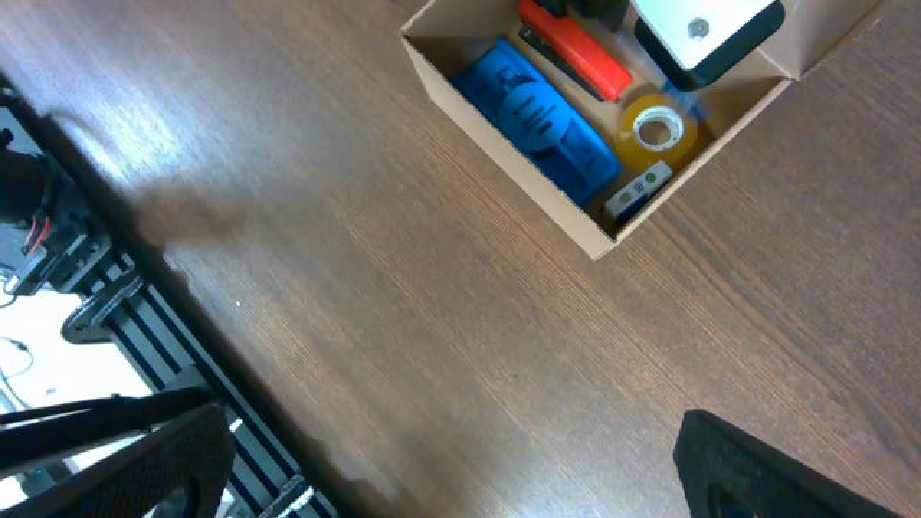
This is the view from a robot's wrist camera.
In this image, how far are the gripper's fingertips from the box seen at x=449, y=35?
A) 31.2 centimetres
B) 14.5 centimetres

A

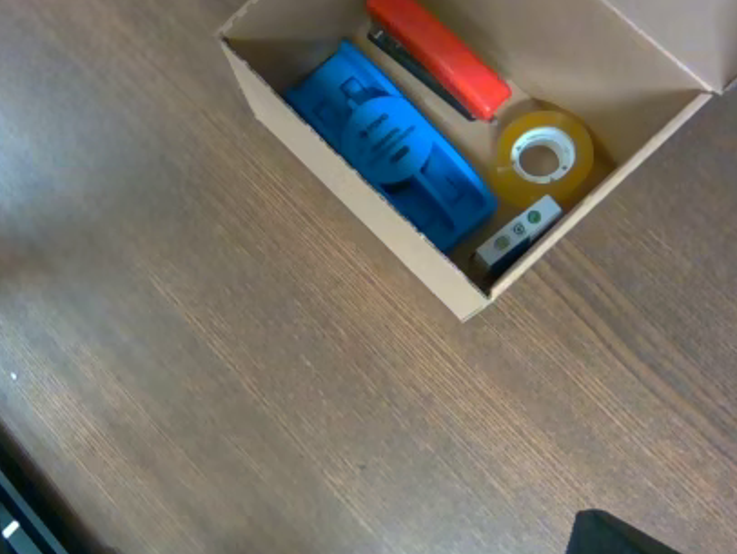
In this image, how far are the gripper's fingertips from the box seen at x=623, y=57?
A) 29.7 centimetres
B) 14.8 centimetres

A

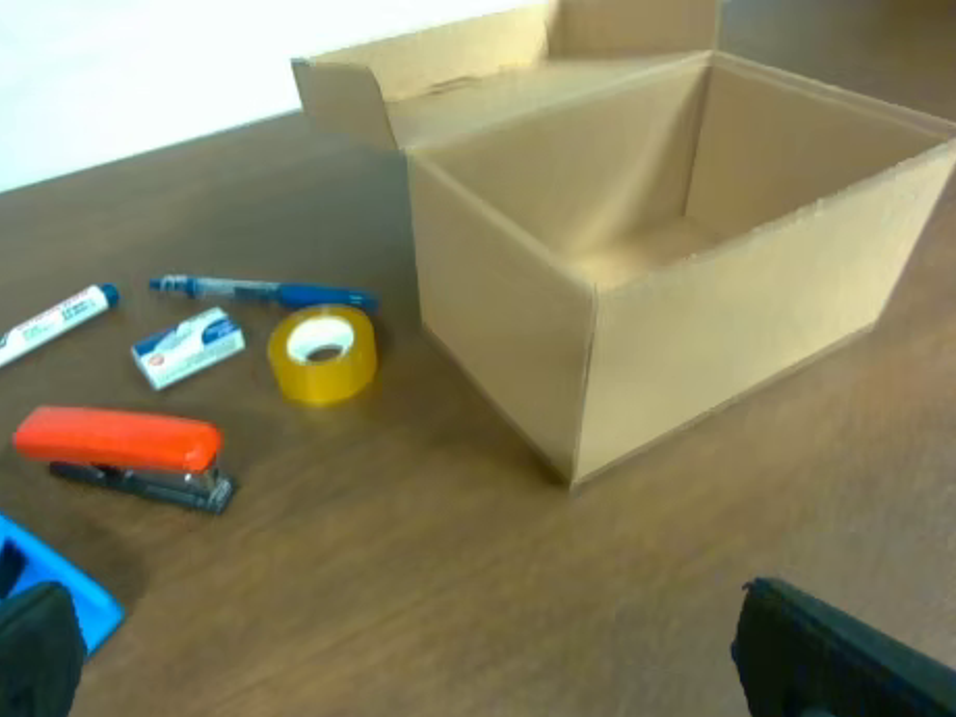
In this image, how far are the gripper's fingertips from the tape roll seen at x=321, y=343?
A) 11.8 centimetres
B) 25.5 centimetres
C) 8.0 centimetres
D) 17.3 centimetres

B

